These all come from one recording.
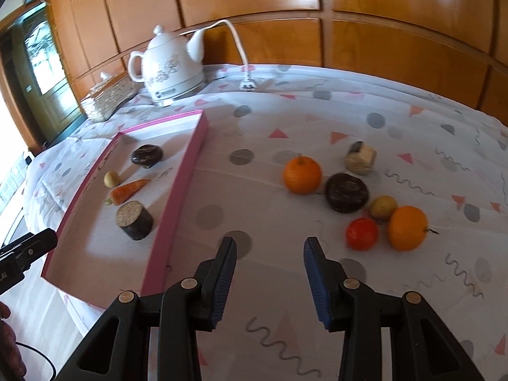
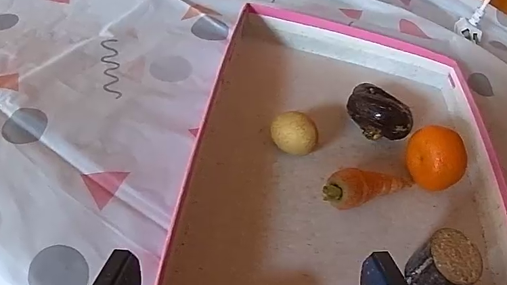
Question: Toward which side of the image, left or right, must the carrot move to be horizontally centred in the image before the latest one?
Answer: Right.

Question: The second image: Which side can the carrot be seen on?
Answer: Right.

